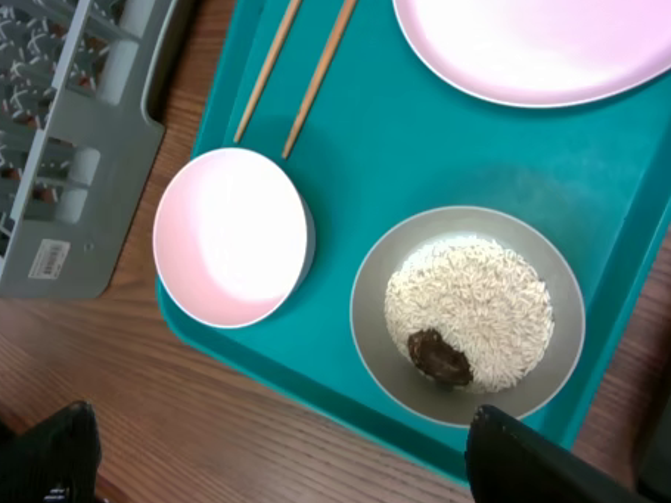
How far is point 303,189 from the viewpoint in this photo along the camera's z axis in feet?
1.132

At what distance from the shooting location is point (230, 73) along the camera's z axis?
1.178ft

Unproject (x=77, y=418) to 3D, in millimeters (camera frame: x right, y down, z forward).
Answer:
(-47, 30, 81)

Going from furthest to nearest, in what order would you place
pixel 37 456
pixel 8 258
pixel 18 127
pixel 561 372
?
pixel 18 127
pixel 8 258
pixel 561 372
pixel 37 456

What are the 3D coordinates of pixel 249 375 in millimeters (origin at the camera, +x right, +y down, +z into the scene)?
(-62, 90, 342)

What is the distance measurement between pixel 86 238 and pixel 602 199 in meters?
0.354

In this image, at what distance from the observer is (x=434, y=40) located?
1.014 ft

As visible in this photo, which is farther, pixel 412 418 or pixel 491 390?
pixel 412 418

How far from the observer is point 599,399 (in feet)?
0.945

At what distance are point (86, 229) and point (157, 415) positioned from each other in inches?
6.53

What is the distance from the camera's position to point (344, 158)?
336 millimetres

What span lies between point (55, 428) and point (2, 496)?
0.051ft

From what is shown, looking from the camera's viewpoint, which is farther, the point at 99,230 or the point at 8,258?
the point at 99,230

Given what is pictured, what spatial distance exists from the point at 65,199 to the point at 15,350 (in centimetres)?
22.0

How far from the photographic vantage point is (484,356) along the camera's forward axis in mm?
287

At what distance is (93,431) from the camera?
0.090 metres

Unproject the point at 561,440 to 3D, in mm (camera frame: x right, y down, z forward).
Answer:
(124, 105, 279)

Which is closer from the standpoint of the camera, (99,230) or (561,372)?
(561,372)

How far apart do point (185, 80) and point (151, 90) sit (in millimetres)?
31

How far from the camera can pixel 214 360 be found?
37.1 cm

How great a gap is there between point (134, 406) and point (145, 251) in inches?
5.32

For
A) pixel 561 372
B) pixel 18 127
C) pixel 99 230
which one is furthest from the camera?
pixel 18 127

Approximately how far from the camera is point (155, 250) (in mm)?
329
